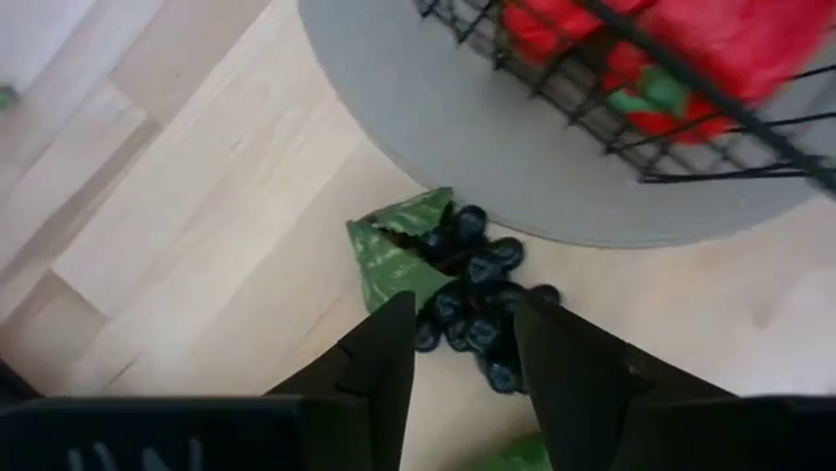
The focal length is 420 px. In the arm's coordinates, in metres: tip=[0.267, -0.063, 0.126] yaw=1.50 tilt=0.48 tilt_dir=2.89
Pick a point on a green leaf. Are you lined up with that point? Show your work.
Green leaf: at (396, 272)
Spot straight below the gripper: (425, 303)
Gap right in the picture ≈ -0.014 m
Gap up in the picture ≈ 0.014 m
Picture right, in the arm's axes = (cos(yaw), sin(yaw)) = (cos(1.50), sin(1.50)) = (0.071, 0.997)
Picture up, in the arm's axes = (-sin(yaw), cos(yaw)) = (-0.997, 0.071)
Move = gap right × picture right + gap up × picture up = -0.014 × (0.071, 0.997) + 0.014 × (-0.997, 0.071) = (-0.015, -0.013) m
Target = tip + move = (0.267, -0.063) + (-0.015, -0.013) = (0.252, -0.076) m
Length of the move = √((-0.015)² + (-0.013)²) = 0.01985 m
Lined up (within 0.02 m)? 0.01985 < 0.02, so yes
